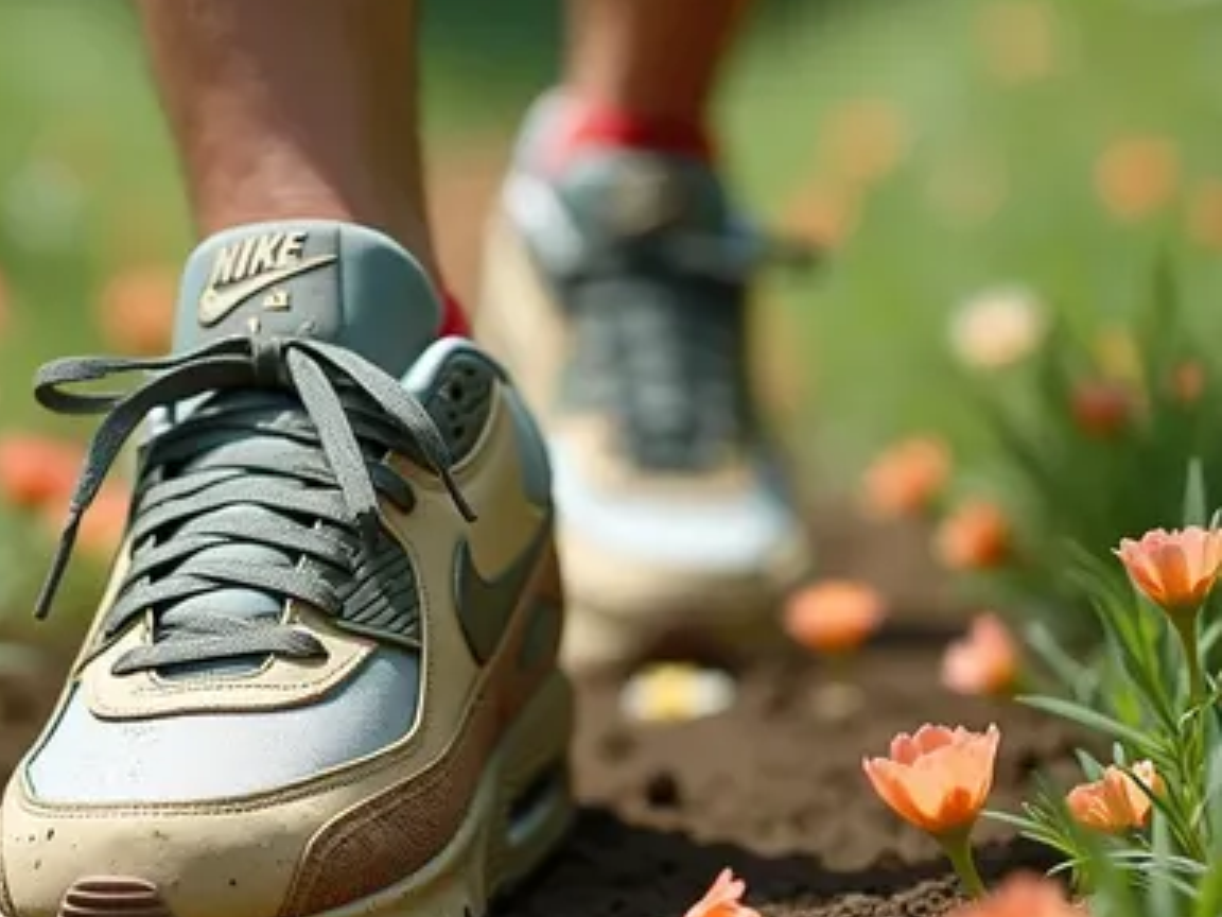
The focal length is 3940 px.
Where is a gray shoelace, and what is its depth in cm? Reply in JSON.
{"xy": [243, 488], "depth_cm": 110.8}
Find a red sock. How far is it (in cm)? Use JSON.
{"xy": [622, 132], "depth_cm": 158.9}
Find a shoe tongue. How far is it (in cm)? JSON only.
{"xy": [310, 291], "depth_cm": 113.3}
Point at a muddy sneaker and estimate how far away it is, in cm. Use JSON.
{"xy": [291, 644], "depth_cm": 107.9}
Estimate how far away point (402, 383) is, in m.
1.14
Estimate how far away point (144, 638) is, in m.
1.09
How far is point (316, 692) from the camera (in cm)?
107.4
